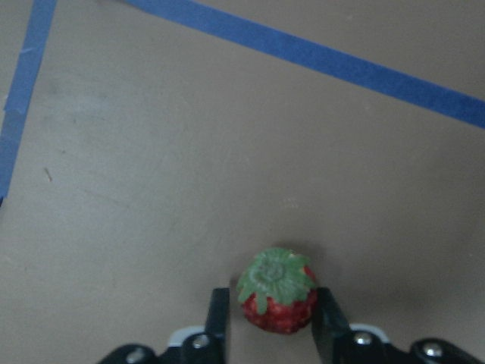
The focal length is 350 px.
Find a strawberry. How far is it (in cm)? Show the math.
Pixel: (276, 286)
Endpoints: (276, 248), (276, 332)
Apparent span = 332 - 248 = 84 px
True span ≈ 3.1 cm
Depth = focal length * true span / apparent span = 350 * 3.1 / 84 = 12.9 cm
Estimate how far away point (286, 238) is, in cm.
15.3
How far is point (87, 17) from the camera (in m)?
0.149
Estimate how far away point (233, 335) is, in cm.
16.0
